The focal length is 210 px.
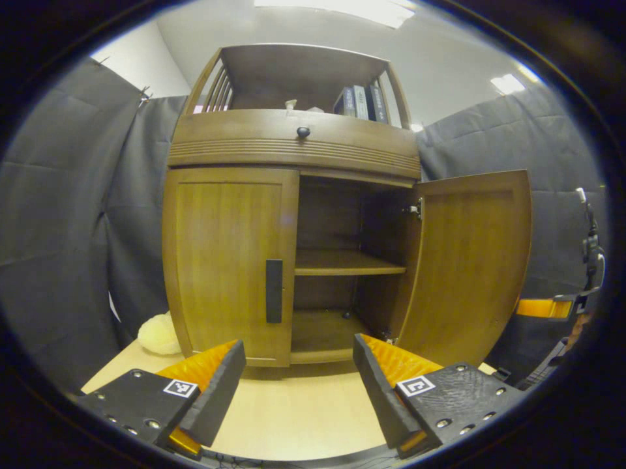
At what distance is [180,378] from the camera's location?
0.07 metres

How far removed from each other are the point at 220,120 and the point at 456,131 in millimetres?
1129

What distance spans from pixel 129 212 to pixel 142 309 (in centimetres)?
50.9

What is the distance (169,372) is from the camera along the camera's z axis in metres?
0.07

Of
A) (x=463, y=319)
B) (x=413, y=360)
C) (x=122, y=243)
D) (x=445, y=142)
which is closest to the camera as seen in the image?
(x=413, y=360)

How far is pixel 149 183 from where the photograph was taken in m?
0.67

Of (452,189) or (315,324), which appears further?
(315,324)

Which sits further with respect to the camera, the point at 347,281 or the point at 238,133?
the point at 347,281

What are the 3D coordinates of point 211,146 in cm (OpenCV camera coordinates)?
(-19.6, -19.9, 34.3)

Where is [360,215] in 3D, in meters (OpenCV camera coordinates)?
(0.180, -0.080, 0.773)

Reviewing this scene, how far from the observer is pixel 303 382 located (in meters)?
0.42

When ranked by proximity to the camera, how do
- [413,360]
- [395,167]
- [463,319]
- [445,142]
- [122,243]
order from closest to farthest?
[413,360] < [463,319] < [395,167] < [122,243] < [445,142]

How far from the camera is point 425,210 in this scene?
0.40m

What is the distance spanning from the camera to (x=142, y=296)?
2.185 ft

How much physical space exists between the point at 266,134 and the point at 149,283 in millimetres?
835

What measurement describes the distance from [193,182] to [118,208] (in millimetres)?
685

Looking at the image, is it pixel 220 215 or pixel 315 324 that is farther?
pixel 315 324

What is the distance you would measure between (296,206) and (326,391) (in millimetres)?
511

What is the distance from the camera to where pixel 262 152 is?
0.36 m

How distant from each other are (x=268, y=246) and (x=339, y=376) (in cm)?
45.3

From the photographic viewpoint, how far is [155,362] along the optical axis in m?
0.36

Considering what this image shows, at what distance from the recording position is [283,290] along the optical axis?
1.319 feet

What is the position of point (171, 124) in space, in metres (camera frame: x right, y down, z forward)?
(-0.672, -0.622, 0.708)
